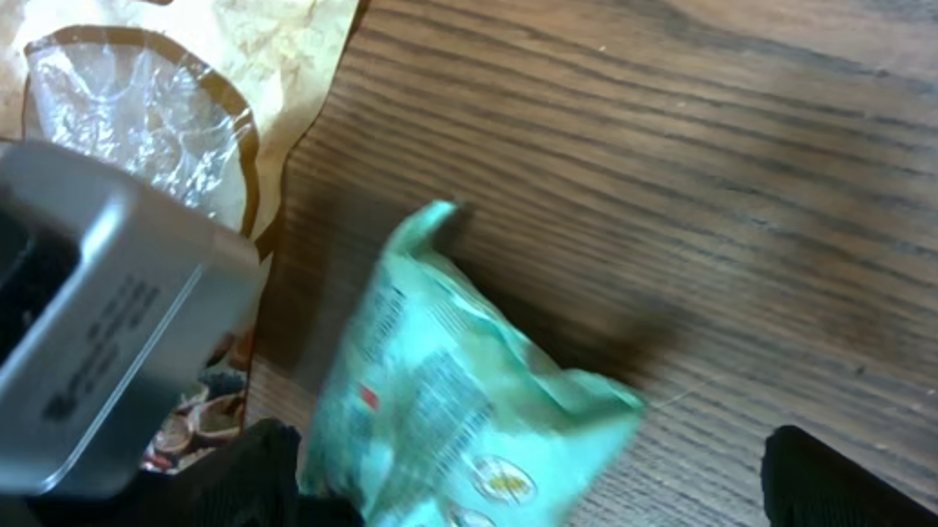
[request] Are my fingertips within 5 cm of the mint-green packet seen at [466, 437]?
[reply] yes
